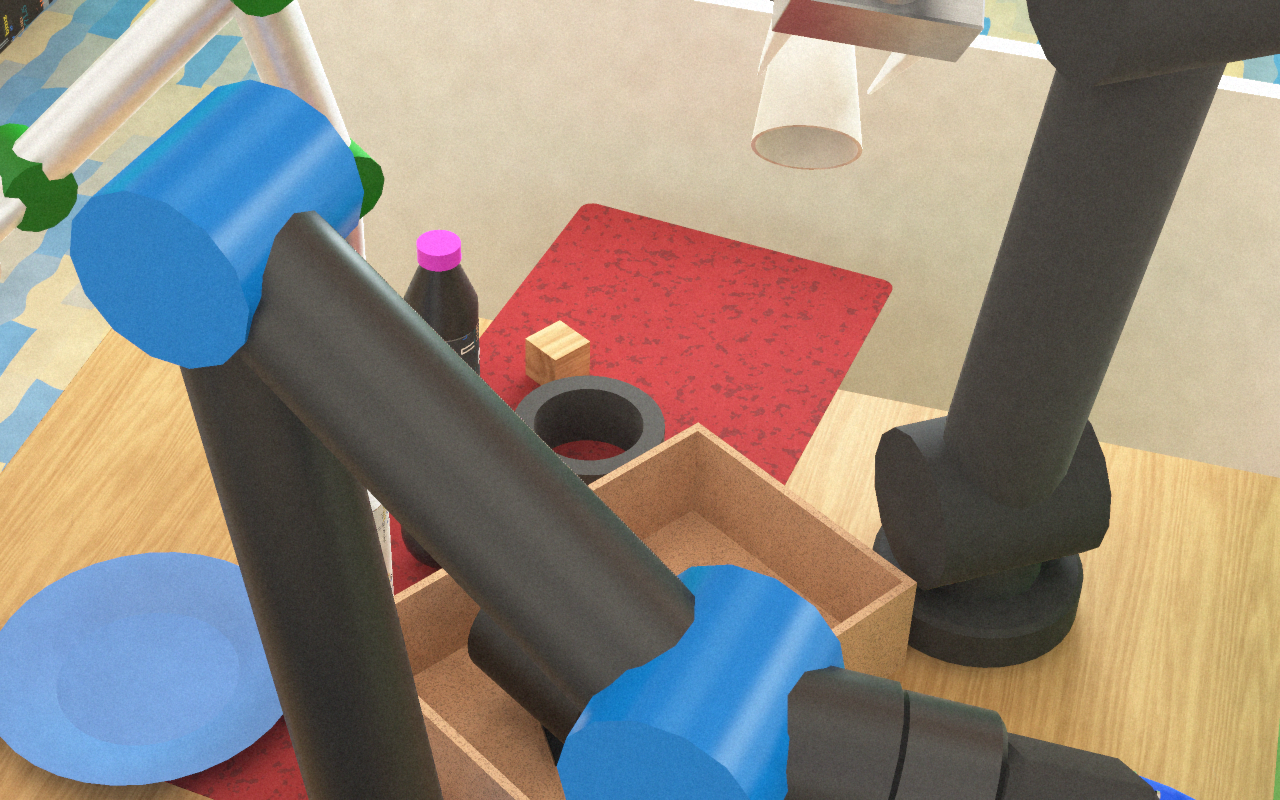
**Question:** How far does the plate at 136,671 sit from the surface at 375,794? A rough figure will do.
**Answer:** Roughly 0.4m.

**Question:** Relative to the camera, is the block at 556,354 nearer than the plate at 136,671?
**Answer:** Nope.

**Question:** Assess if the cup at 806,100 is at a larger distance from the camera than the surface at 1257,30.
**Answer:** Yep.

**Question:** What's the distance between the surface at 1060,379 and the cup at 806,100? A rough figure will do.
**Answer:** Roughly 0.3m.

